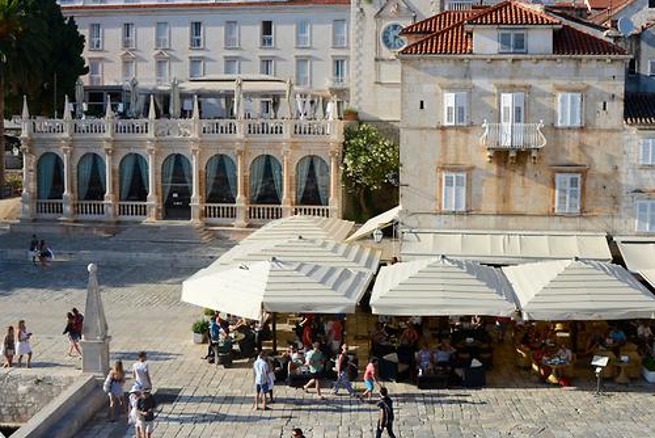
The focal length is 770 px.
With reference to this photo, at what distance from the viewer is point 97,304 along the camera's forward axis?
64.7ft

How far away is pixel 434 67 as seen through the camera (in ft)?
88.7

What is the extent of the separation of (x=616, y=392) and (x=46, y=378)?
14.8m

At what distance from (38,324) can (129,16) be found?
39.9m

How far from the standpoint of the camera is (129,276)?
108 ft

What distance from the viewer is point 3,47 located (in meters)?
43.5

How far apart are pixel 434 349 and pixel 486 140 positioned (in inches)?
352

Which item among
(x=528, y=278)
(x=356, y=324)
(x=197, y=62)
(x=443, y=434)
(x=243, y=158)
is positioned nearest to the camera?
(x=443, y=434)

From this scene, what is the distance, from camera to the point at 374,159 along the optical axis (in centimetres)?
3942

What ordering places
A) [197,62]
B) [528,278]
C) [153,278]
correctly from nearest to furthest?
[528,278] → [153,278] → [197,62]

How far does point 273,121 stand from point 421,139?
13.7m

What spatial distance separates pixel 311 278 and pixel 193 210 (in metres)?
21.2

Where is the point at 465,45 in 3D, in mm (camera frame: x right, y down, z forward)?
(4992, -6267, 27101)

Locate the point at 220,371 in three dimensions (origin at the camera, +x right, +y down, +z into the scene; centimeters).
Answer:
(-285, 410, 2116)

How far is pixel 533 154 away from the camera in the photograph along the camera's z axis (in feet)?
88.0

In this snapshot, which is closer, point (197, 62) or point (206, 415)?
point (206, 415)

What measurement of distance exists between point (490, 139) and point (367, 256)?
264 inches

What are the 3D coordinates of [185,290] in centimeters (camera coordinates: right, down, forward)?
(-382, 191, 2115)

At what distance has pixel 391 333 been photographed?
22.2 m

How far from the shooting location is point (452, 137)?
89.6 feet

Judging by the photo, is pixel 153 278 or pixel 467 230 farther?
pixel 153 278

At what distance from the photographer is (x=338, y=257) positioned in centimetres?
2216

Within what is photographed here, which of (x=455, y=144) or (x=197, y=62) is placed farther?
(x=197, y=62)
